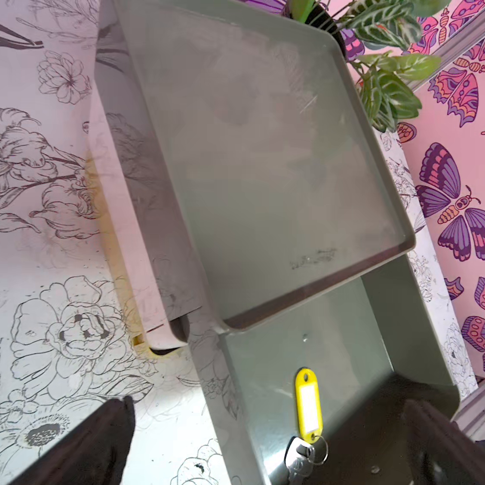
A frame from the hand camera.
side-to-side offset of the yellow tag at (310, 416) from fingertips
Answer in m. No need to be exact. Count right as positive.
0.03

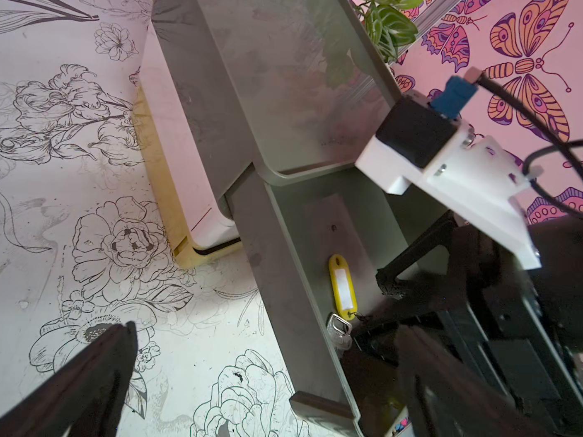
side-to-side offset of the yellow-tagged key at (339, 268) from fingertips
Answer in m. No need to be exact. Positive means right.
0.06

